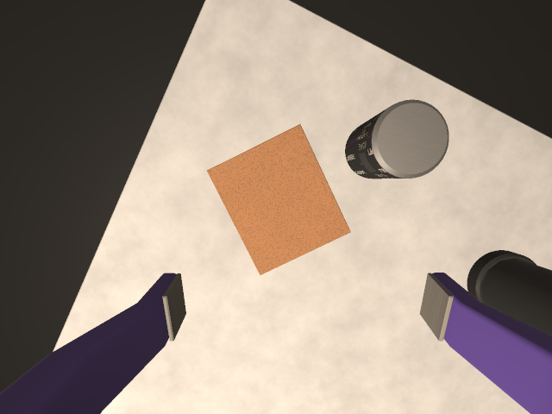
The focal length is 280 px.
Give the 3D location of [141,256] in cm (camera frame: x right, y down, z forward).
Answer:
(-18.7, 6.9, 38.3)

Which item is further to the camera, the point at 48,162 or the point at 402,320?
the point at 48,162

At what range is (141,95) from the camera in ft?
3.81

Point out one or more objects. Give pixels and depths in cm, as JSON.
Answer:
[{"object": "box", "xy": [279, 200], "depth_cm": 35.3}, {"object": "can", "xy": [398, 142], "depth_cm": 25.9}]

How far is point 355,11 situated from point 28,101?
1.42 m

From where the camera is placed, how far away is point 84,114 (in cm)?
117.0

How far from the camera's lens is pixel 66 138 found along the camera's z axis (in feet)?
3.87

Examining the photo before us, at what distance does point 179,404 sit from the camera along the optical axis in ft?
1.33

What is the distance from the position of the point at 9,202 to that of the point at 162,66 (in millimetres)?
896

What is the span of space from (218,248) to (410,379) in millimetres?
339

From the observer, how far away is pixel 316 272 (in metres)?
0.39

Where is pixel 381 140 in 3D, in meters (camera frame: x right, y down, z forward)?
(0.099, -0.063, 0.259)

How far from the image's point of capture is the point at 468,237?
0.38m

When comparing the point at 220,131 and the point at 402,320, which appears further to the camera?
the point at 402,320

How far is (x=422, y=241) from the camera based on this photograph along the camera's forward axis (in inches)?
15.01

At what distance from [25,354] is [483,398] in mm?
1759

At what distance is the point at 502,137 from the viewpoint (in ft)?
1.20

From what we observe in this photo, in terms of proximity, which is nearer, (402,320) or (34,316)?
(402,320)
